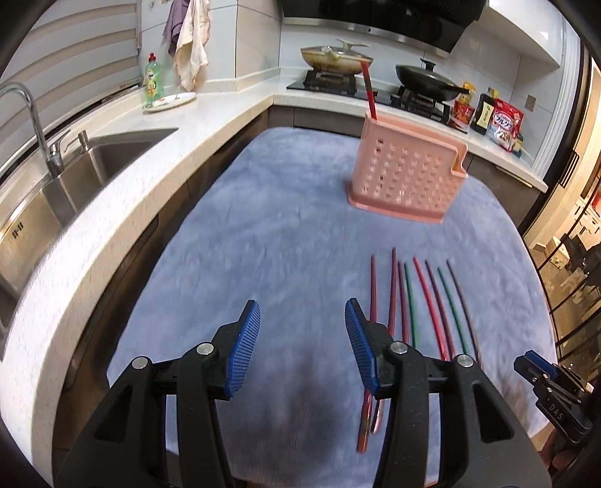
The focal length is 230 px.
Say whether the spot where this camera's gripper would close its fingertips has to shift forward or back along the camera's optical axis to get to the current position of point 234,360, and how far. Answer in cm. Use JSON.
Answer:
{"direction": "back", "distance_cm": 5.7}

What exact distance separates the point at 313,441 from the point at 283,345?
0.336ft

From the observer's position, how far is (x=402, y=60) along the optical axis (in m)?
0.87

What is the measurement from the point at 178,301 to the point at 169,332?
0.04 m

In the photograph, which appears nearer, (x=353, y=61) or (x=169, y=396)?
(x=169, y=396)

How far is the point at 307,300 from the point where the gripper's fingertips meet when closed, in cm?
12.1

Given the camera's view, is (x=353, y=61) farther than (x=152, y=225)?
Yes

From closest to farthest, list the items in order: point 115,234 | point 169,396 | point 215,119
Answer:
point 169,396, point 115,234, point 215,119

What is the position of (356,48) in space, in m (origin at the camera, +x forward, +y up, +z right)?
(0.883, 1.051, 0.297)

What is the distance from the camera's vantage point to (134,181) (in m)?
0.28

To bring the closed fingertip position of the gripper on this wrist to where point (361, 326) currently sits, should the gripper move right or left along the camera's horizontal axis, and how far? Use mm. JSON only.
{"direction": "right", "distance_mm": 26}

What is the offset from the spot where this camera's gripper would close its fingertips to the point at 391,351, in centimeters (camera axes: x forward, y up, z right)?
(-5.8, -0.4, 3.3)

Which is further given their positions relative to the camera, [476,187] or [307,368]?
[476,187]

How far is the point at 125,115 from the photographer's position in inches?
22.75

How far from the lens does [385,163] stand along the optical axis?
30.3cm

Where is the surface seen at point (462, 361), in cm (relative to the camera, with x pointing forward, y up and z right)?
(6.2, -4.4, 6.0)

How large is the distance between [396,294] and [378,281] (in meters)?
0.03

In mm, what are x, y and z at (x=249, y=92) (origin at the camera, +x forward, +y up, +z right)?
(668, 526, -180)

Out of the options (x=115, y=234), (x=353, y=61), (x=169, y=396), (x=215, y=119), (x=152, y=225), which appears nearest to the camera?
(x=169, y=396)

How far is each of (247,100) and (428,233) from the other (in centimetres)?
61.2

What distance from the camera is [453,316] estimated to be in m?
0.24

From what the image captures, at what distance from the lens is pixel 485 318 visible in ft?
0.80

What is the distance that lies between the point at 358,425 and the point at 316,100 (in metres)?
0.82

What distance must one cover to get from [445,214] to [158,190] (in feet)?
1.56

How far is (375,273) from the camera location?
280 mm

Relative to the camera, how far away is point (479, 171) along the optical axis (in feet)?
2.32

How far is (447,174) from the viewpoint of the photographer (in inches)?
11.50
